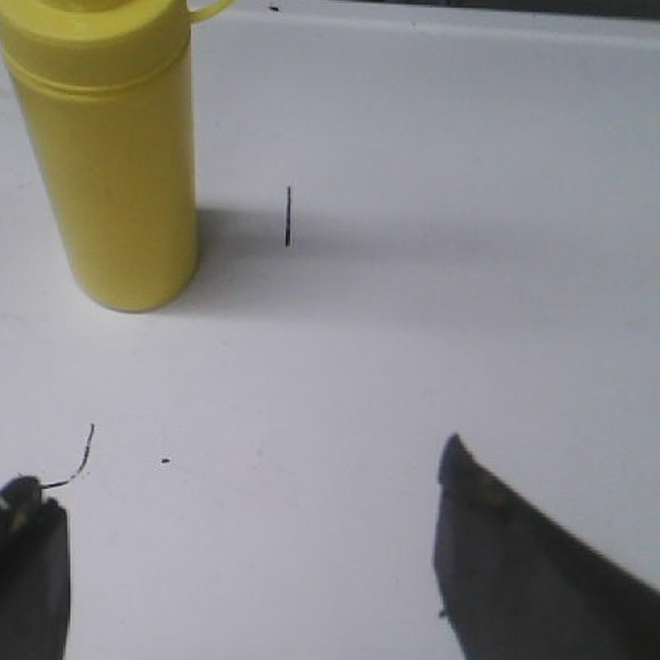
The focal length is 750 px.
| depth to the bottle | 22.1 cm |
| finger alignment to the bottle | 4.4 cm left, 7.0 cm up |
